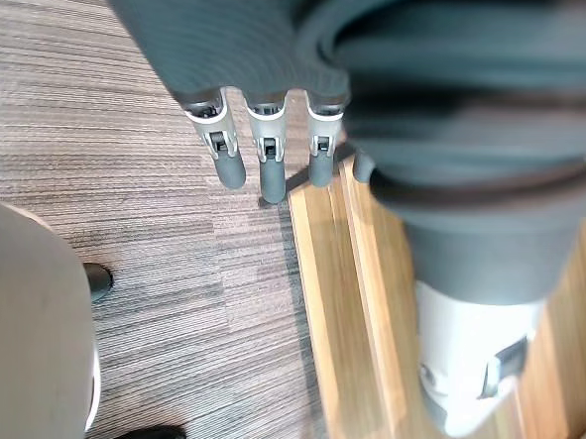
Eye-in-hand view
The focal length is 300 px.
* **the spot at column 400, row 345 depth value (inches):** 15
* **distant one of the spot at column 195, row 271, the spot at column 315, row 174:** spot at column 195, row 271
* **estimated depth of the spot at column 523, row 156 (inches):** 2
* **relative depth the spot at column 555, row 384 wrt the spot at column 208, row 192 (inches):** -14
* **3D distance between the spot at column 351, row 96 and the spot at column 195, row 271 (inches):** 21
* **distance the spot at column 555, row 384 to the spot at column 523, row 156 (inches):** 12
